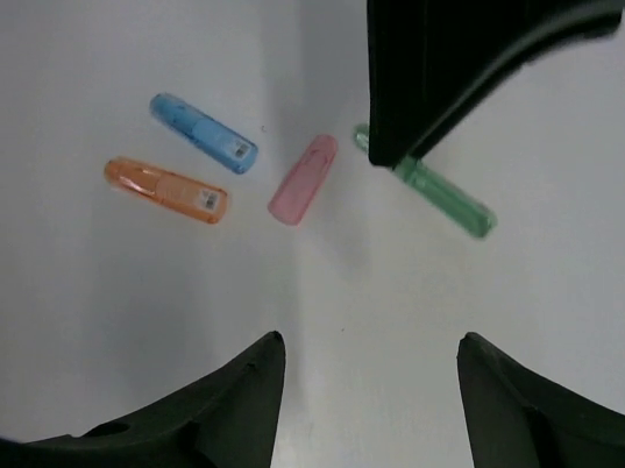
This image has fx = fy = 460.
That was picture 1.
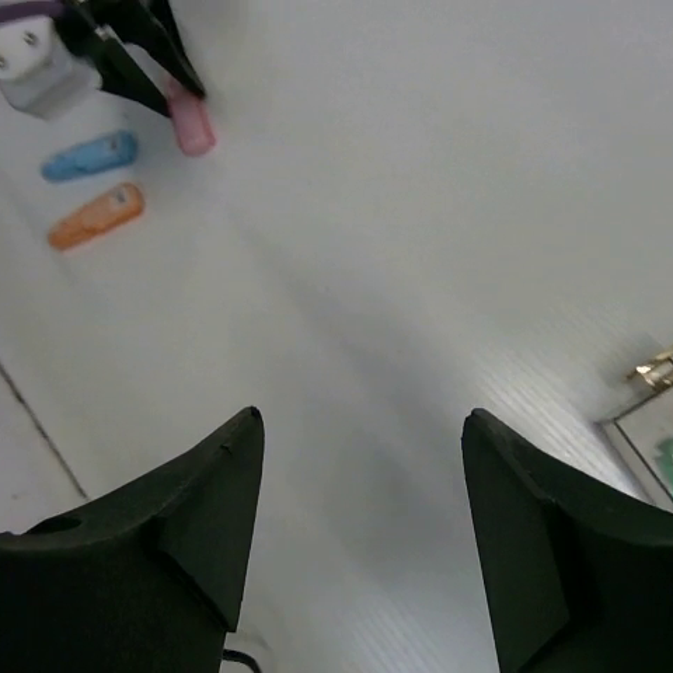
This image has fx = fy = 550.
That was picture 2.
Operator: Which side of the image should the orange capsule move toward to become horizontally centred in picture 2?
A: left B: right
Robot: B
